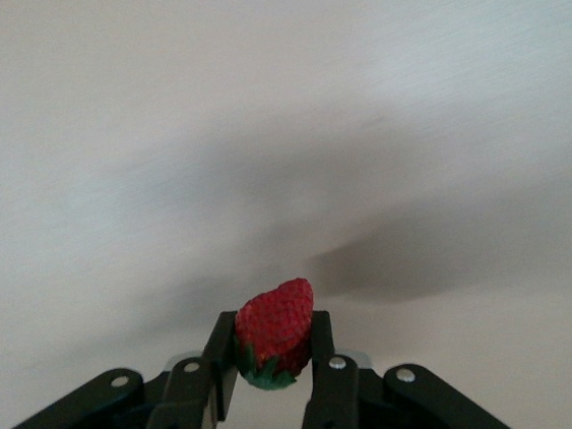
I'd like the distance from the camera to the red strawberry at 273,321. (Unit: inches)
5.5 inches
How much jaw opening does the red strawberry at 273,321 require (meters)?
0.026 meters
